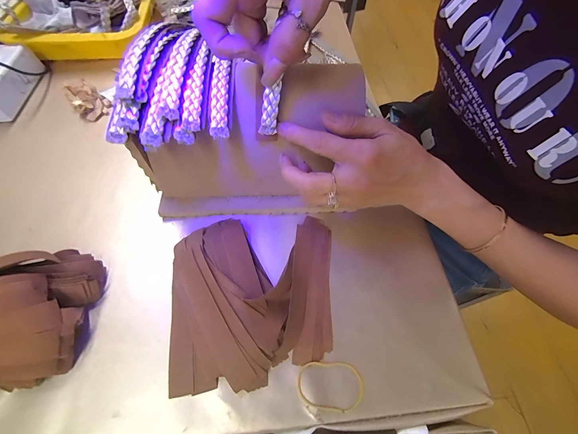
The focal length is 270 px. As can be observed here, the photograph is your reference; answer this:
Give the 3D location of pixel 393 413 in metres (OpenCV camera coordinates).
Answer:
(0.079, 0.149, 0.205)

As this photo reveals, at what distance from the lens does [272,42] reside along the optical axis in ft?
0.592

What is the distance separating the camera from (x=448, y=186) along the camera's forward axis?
0.765 feet

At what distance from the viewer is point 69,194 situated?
297mm

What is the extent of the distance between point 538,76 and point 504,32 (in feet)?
0.133

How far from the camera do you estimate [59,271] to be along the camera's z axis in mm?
221

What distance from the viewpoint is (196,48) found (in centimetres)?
21.7

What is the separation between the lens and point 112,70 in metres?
0.404

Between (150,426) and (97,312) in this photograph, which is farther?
(97,312)

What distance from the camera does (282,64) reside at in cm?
19.0

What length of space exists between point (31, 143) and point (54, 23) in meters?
0.221

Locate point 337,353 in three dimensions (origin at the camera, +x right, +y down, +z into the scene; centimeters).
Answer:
(4.0, 11.3, 22.3)

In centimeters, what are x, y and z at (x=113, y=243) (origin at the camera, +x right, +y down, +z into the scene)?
(-17.2, 2.6, 26.5)

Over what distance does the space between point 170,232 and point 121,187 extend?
3.43 inches

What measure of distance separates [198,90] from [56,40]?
0.333m

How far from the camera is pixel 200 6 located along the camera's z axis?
161 mm

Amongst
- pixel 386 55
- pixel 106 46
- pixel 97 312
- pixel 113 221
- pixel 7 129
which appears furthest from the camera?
pixel 386 55

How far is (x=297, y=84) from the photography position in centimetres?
22.5

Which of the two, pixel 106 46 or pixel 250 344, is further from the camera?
pixel 106 46

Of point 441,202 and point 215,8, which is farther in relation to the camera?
point 441,202

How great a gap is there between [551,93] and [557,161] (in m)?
0.047

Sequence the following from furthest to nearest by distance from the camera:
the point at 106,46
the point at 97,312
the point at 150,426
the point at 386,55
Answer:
the point at 386,55, the point at 106,46, the point at 97,312, the point at 150,426

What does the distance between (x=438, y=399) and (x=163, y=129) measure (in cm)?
29.5
